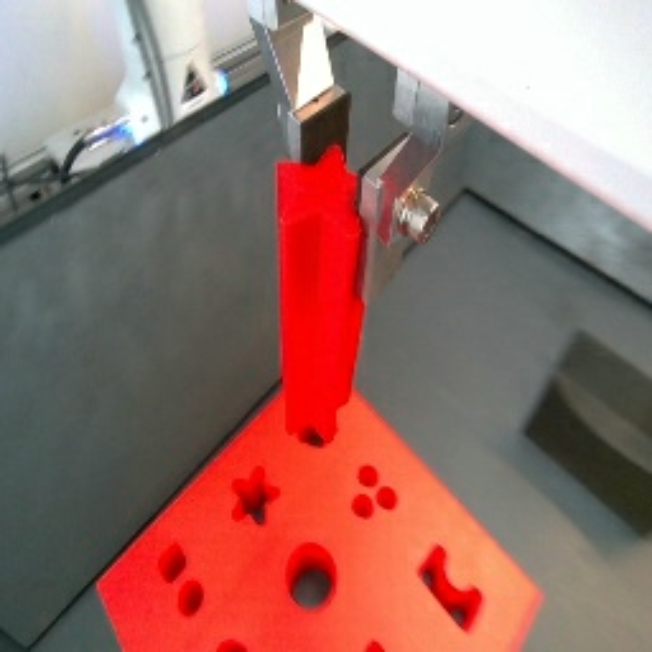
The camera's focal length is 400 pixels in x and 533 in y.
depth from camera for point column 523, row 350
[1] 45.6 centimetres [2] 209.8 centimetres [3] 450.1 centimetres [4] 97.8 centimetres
1
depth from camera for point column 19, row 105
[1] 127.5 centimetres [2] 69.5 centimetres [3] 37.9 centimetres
2
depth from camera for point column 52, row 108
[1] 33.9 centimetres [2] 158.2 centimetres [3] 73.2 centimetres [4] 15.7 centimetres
3
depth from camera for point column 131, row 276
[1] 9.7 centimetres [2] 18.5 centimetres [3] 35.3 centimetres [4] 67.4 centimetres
3
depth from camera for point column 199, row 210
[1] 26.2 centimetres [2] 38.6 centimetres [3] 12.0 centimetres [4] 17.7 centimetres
2
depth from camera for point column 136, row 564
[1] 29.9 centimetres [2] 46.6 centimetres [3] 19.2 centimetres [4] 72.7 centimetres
1
